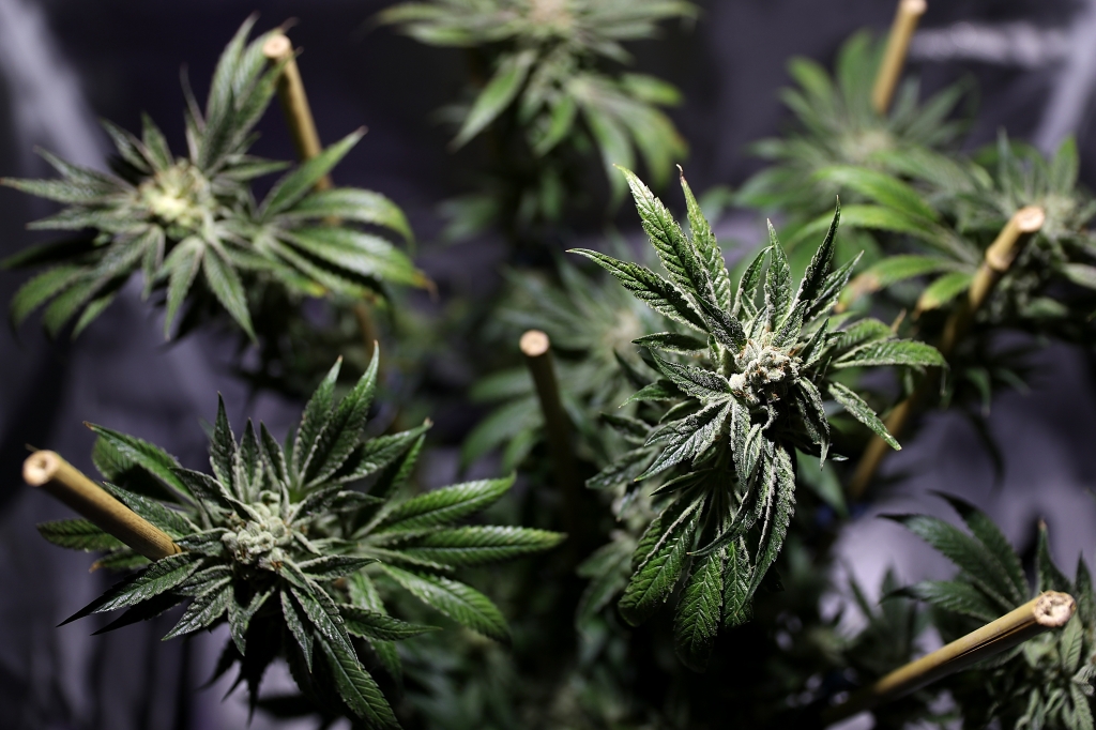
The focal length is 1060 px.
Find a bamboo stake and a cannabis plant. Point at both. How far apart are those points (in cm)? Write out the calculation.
Bamboo stake: pixel (307, 142), depth ≈ 55.2 cm
Cannabis plant: pixel (303, 547), depth ≈ 43.9 cm
Gap across the image ≈ 19.3 cm
Depth gap = 55.2 − 43.9 = 11.3 cm
Total distance = √(gap across the image² + depth gap²) = √(19.3² + 11.3²) = 22.4 cm
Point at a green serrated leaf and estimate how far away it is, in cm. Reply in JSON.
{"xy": [446, 504], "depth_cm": 46.7}
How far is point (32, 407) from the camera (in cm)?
67.8
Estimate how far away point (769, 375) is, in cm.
40.4
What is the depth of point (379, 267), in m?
0.514
